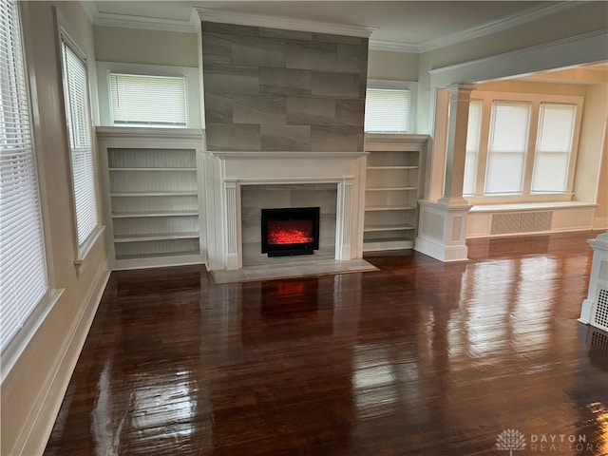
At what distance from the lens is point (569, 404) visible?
8.93 ft

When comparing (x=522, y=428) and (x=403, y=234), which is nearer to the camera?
(x=522, y=428)

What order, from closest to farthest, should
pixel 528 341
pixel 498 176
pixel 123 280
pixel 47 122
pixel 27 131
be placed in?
1. pixel 27 131
2. pixel 47 122
3. pixel 528 341
4. pixel 123 280
5. pixel 498 176

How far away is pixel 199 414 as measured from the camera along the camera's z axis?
2584 millimetres

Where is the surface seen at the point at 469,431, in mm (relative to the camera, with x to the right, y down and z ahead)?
(951, 1169, 2457)

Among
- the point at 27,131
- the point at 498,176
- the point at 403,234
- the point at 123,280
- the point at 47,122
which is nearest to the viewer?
the point at 27,131

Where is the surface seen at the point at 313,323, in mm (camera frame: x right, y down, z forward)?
(91, 876, 3928)

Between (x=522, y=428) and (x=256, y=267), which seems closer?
(x=522, y=428)

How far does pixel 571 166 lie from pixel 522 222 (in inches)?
73.3

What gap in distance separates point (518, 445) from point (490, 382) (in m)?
0.63

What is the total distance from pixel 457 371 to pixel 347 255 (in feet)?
9.67

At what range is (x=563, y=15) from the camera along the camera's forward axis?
418 centimetres

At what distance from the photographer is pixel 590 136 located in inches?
327

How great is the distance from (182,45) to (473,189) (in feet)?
18.2

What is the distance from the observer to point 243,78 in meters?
5.12

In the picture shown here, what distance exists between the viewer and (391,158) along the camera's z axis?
6.62m

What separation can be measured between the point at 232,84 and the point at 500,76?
3.15 metres

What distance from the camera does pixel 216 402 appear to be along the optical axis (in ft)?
8.89

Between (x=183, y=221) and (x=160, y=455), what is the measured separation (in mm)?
3803

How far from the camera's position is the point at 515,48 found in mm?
4770

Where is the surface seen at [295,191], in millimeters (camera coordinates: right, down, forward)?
(-107, -485, 5676)

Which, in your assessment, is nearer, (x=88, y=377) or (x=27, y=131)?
(x=27, y=131)

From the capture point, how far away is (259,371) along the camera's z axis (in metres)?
3.08
